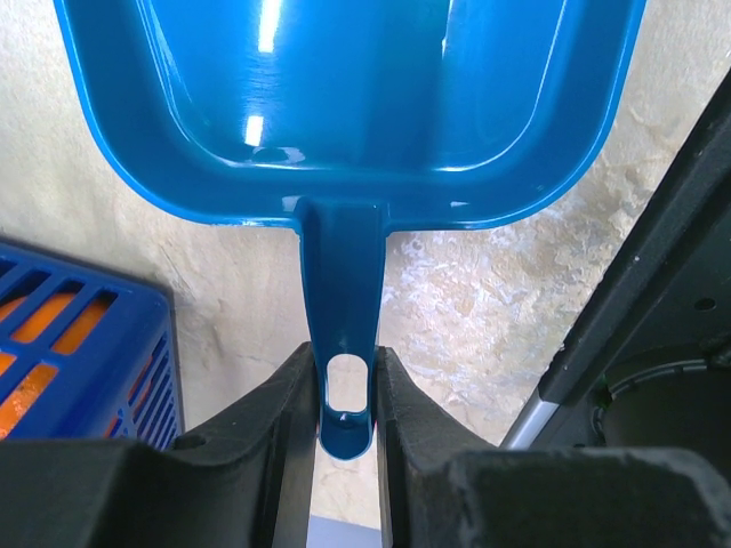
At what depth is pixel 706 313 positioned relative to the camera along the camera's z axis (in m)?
0.161

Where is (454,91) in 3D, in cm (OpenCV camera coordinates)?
(2.1, -4.7, 11.3)

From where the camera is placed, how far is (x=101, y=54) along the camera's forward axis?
3.78 inches

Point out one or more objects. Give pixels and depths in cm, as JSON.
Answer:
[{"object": "blue dustpan", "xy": [342, 104], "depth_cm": 11.6}]

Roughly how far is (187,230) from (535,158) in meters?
0.139

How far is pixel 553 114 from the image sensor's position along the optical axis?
0.360 ft

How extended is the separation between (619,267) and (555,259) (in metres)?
0.022

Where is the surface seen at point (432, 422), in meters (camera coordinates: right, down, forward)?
(0.011, 0.027, 0.082)

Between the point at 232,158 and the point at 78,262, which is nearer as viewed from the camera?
the point at 232,158

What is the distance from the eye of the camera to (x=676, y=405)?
15.2cm

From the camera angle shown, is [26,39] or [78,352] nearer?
[26,39]

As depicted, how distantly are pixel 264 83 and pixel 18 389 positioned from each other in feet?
0.439

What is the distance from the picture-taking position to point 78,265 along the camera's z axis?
210mm

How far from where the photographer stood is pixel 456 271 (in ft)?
0.577

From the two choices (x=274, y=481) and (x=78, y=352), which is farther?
(x=78, y=352)

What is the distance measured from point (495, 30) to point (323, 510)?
36.0 cm

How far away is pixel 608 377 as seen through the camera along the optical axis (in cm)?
18.5

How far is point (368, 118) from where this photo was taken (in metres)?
0.117
